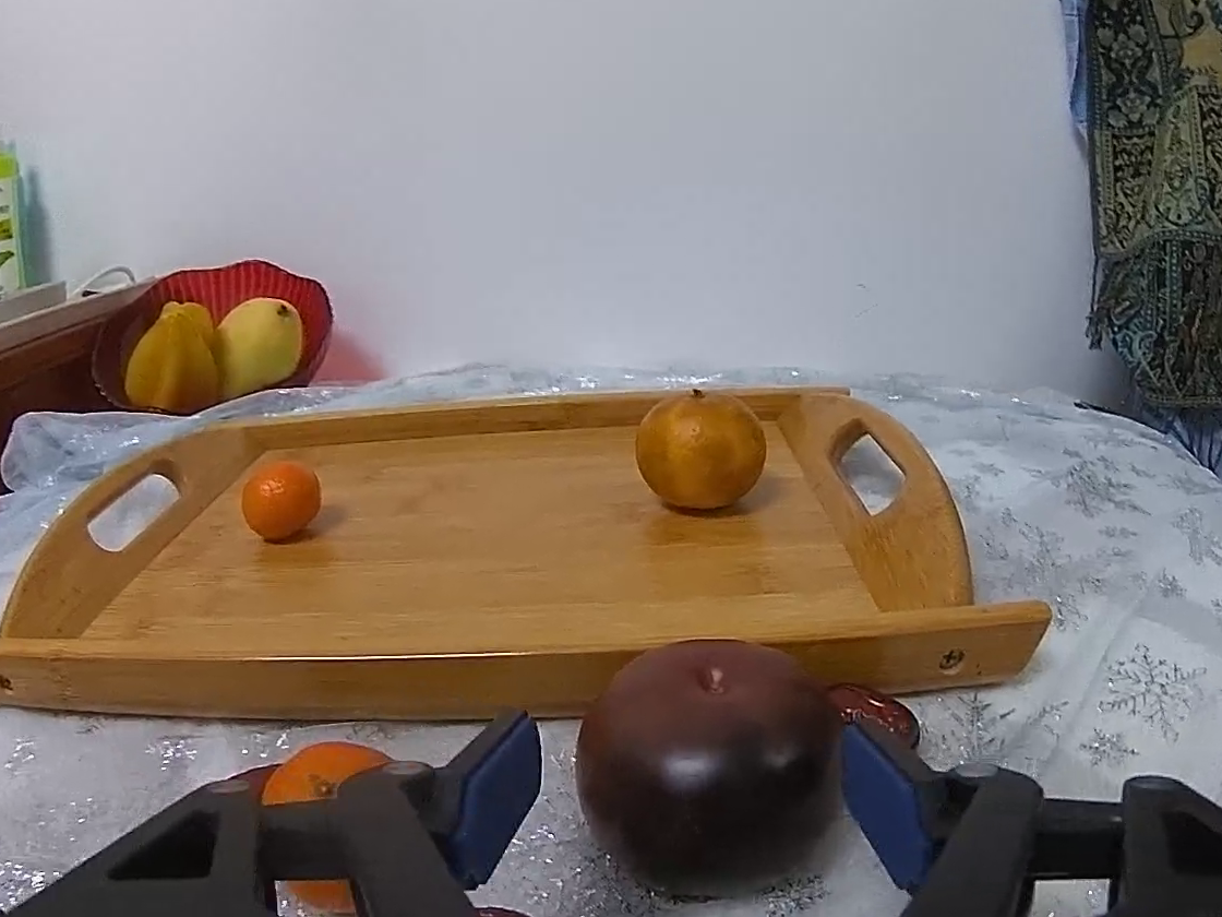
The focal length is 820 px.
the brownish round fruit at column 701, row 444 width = 0.053 metres
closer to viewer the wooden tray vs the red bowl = the wooden tray
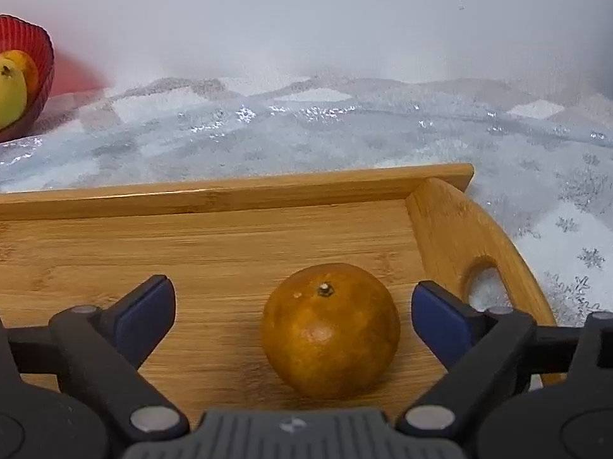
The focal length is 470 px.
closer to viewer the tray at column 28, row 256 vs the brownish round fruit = the brownish round fruit
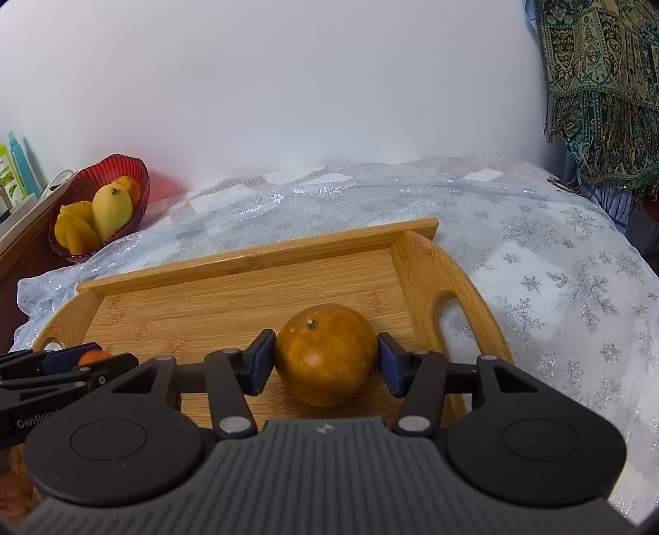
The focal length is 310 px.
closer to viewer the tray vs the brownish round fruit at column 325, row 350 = the brownish round fruit
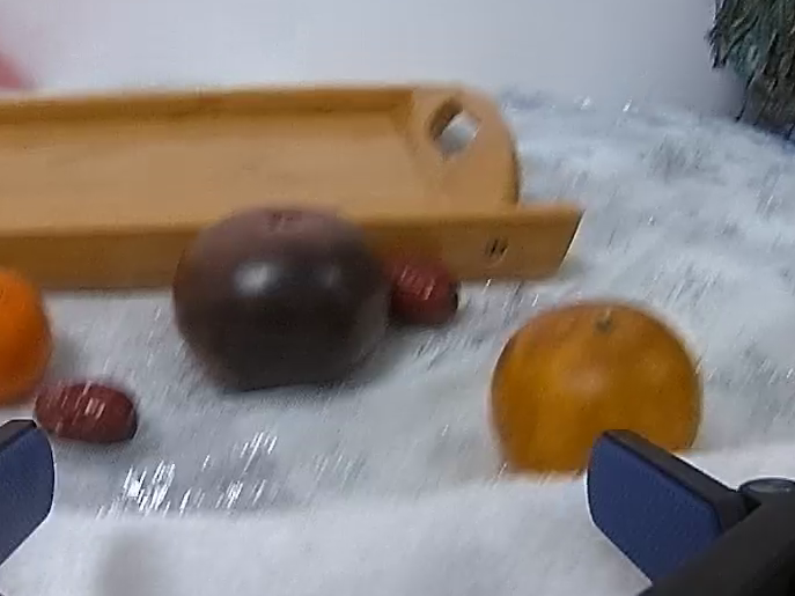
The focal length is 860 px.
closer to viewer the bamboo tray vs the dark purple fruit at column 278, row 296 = the dark purple fruit
